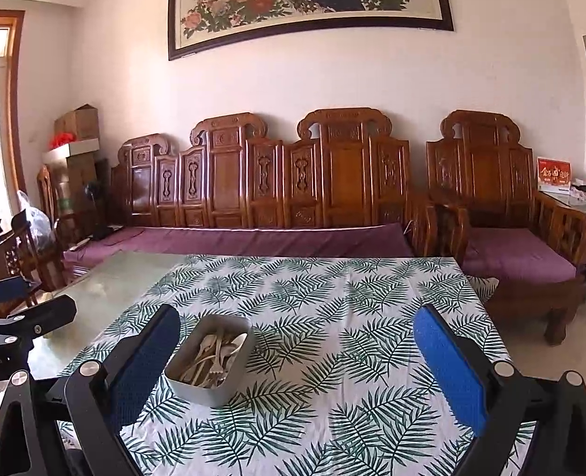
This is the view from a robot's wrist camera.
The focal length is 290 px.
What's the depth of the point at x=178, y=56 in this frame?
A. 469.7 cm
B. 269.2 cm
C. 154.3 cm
C
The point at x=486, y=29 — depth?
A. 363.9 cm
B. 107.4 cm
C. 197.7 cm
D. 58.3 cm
B
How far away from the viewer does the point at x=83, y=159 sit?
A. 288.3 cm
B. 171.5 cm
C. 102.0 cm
B
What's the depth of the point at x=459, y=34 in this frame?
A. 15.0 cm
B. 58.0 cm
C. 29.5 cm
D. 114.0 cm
D
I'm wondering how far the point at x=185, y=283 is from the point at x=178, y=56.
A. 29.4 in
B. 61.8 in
B
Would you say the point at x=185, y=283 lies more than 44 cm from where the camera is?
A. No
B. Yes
B
